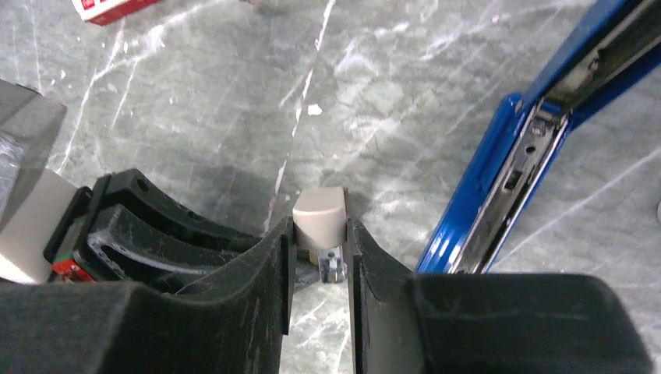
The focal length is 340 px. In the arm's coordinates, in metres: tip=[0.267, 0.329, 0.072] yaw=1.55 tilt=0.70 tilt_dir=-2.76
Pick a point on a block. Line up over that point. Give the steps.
Block: pixel (319, 215)
Going straight down, the gripper lands at: (323, 227)
Offset right in the picture ~ 0.005 m
Offset up in the picture ~ 0.012 m
Picture right, in the arm's axes = (cos(yaw), sin(yaw)) = (cos(1.55), sin(1.55)) = (0.021, 1.000)
Picture up, in the arm's axes = (-sin(yaw), cos(yaw)) = (-1.000, 0.021)
Move = offset right * picture right + offset up * picture up = 0.005 * (0.021, 1.000) + 0.012 * (-1.000, 0.021) = (-0.012, 0.005) m
New position = tip + move = (0.267, 0.329) + (-0.012, 0.005) = (0.255, 0.334) m
Length of the move = sqrt((-0.012)**2 + 0.005**2) = 0.013 m
Lined up before moving (within 0.02 m)? 0.013 < 0.02, so yes
